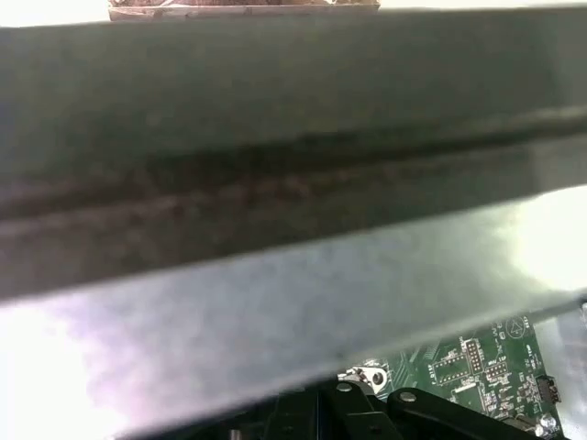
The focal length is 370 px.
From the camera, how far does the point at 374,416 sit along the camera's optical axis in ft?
0.30

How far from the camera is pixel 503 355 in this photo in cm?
18.9

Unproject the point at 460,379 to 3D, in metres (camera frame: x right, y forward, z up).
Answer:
(0.085, 0.181, -0.078)

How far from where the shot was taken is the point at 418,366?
0.18 m

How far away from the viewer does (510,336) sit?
7.54 inches

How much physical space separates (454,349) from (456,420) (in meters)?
0.10

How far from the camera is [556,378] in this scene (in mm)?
210

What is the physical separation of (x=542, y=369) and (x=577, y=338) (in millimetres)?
47

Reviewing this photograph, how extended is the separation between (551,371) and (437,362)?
0.286ft

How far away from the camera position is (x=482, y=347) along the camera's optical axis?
18.7 centimetres

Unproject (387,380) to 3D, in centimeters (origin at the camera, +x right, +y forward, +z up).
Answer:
(4.6, 17.2, -7.4)

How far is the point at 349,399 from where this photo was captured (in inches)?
4.11

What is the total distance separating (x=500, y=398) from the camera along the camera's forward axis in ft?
0.60

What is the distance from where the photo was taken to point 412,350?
0.18 m

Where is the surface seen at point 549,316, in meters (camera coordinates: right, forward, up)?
(0.156, 0.217, -0.056)
